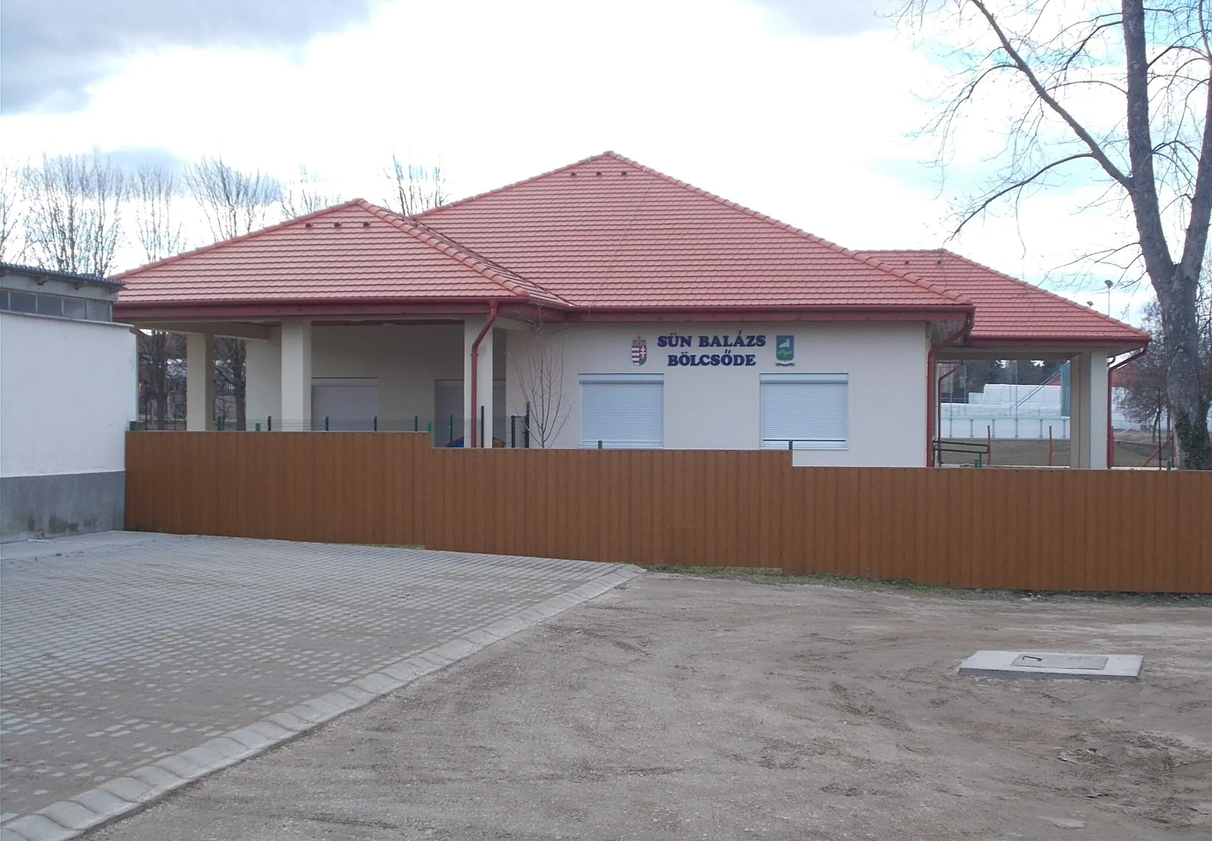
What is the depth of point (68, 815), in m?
5.840
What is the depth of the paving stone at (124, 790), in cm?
621.5
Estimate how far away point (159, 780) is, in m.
6.406
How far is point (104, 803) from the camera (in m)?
6.023
